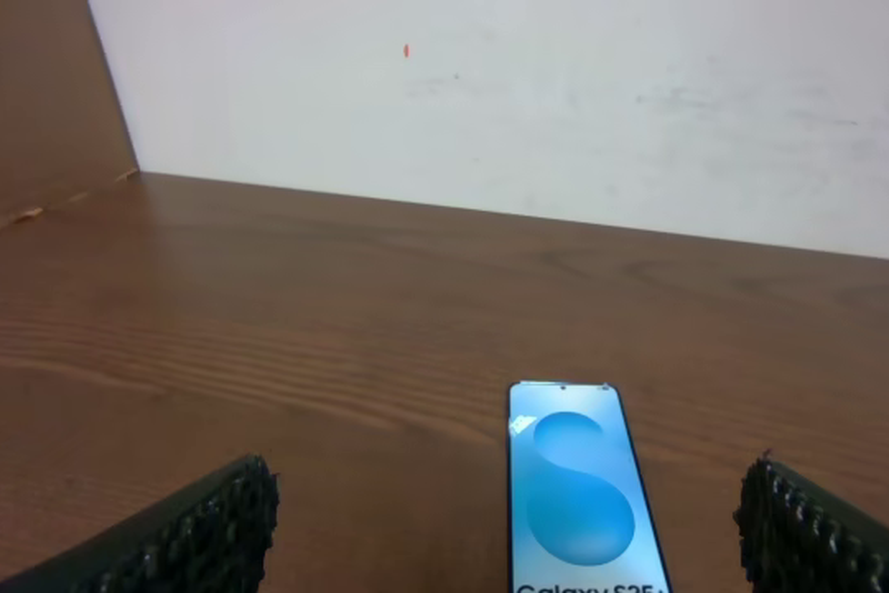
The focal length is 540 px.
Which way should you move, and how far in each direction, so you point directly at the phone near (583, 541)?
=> right by 3.6 cm; down by 15.4 cm
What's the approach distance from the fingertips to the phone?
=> 11.5 cm
